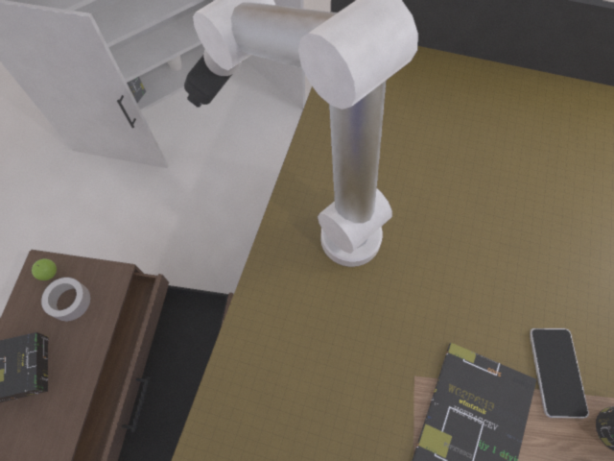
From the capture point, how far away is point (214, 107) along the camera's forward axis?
6.985 feet

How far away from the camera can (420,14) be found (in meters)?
1.10

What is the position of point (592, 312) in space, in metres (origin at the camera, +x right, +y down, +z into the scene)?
(0.546, 0.157, 0.889)

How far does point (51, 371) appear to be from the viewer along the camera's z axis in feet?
3.98

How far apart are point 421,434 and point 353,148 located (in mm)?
503

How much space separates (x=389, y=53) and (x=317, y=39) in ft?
0.26

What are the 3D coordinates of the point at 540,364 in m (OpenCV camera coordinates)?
(0.423, 0.242, 0.841)

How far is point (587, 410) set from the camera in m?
0.81

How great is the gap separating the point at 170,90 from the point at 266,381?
1694 mm

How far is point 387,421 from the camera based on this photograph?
811mm

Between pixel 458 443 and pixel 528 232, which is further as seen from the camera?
pixel 528 232

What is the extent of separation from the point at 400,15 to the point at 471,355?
23.86 inches

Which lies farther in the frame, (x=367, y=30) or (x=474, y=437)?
(x=474, y=437)

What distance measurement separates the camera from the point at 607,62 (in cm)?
107.0

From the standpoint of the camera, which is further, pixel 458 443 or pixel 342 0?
pixel 342 0

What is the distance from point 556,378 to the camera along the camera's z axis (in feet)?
2.72

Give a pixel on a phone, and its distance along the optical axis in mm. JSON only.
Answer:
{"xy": [558, 374], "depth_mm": 833}

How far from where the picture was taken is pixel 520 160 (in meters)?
1.03
